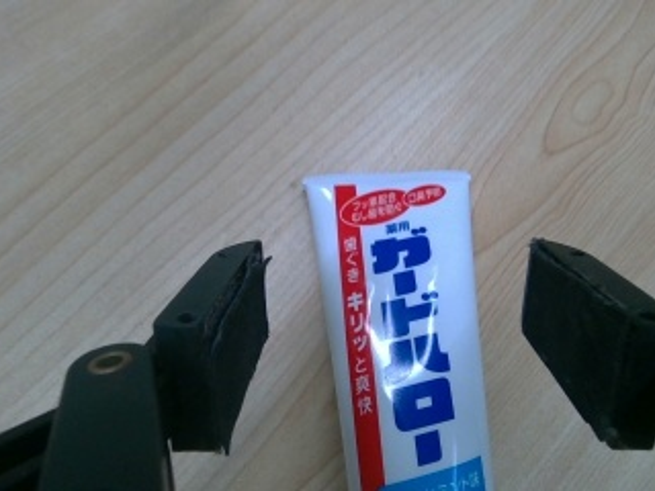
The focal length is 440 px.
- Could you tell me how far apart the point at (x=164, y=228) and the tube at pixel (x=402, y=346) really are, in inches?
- It comes to 3.7 in.
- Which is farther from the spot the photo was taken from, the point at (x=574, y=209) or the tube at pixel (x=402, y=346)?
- The point at (x=574, y=209), by depth.
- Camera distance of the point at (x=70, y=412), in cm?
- Depth: 5.8 cm.
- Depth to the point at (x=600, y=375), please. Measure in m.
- Looks like 0.074 m.
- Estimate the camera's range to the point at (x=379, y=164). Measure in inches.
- The camera is 6.6 in from the point at (x=379, y=164).
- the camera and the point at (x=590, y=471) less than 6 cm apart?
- no
